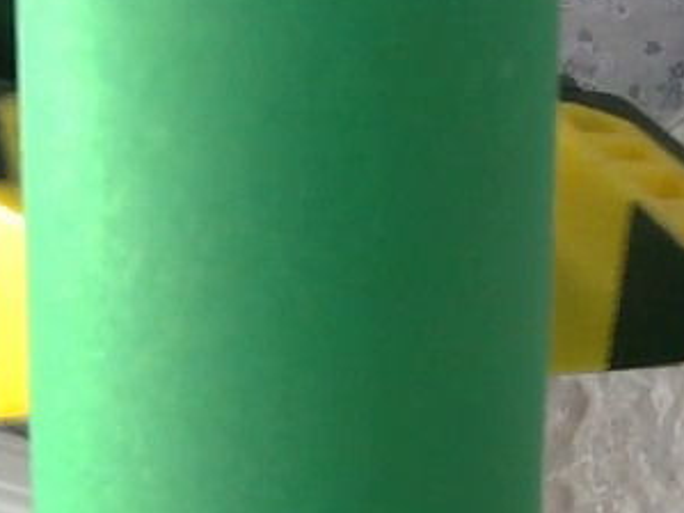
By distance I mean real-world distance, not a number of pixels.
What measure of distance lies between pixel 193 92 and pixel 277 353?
0.013 meters

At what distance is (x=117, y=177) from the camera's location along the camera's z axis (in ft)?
0.149

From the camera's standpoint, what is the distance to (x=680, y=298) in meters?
0.143

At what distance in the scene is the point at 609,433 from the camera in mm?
514

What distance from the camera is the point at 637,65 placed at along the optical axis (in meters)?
0.708

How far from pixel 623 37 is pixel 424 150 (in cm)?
69.9

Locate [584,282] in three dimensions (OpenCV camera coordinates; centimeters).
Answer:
(4.2, 0.5, 15.9)

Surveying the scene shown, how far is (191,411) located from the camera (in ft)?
0.144

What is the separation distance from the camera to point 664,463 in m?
0.476

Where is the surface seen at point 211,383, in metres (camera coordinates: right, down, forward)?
(-0.007, 0.006, 0.044)

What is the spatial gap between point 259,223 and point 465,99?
0.012m

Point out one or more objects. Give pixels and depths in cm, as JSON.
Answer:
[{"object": "sheet", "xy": [287, 376], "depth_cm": 4.4}]

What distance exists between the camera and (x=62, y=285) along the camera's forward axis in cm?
4.7

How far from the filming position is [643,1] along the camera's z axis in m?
0.687
